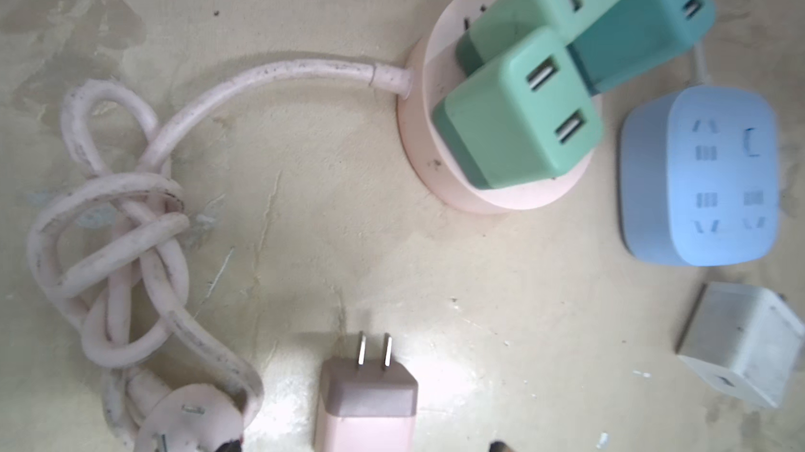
To narrow the gap between the white cube charger at (739, 347) and the plug at (365, 436) by nudging only the plug at (365, 436), which side of the plug at (365, 436) do you touch, right or left, in the camera's view?
=> left
If the round pink power strip at (421, 147) and the white cube charger at (739, 347) traded places, would the round pink power strip at (421, 147) then be on the left or right of the white cube charger at (739, 347) in the photo?
=> right
